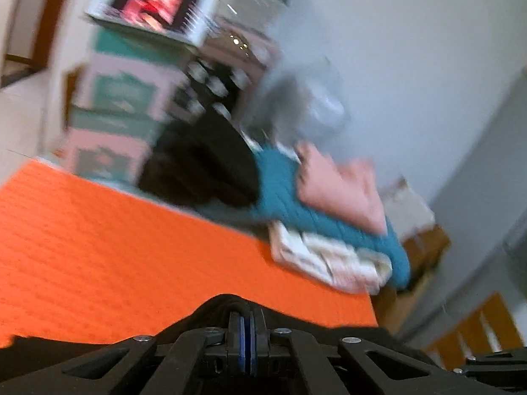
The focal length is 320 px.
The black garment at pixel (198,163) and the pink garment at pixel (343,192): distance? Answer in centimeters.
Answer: Just about 28.9 cm.
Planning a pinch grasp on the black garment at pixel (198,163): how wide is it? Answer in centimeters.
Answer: Around 20.8 cm, I'd say.
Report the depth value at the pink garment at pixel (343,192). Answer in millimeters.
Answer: 606 mm, roughly.
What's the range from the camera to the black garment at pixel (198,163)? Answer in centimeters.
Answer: Roughly 54.6 cm.
